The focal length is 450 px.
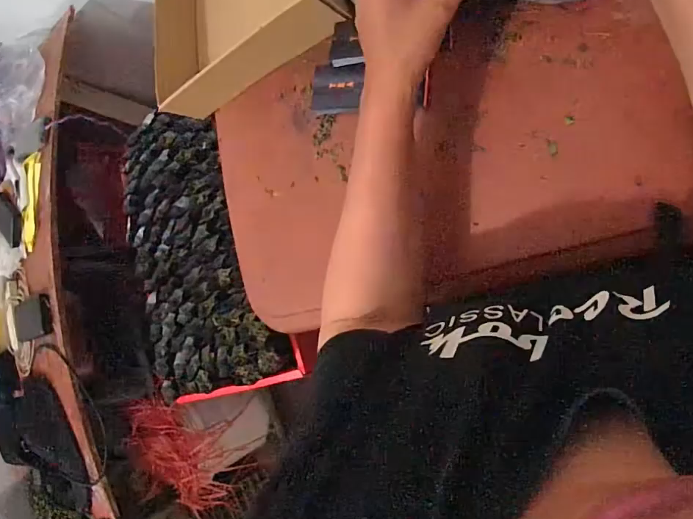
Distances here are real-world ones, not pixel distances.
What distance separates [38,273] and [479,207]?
2.672ft

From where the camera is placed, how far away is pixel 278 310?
22.73 inches

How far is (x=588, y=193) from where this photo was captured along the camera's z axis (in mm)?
353

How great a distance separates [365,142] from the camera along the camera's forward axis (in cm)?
34.5

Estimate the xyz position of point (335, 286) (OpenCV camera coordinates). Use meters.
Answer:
(-0.009, 0.022, 0.372)

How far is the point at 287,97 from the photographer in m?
0.514

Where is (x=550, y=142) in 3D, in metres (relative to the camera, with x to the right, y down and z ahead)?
(0.181, -0.107, 0.367)

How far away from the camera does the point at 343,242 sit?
1.196 ft

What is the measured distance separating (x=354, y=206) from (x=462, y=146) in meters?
0.132

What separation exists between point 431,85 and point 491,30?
82mm

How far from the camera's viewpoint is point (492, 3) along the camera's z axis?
1.243ft

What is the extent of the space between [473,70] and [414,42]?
104 mm

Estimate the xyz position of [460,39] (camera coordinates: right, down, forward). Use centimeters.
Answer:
(10.5, -21.8, 39.7)

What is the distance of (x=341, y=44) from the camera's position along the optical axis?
45.4 cm

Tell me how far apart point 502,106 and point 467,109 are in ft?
0.111

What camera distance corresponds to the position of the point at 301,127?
50.6cm

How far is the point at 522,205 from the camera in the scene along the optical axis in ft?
1.266
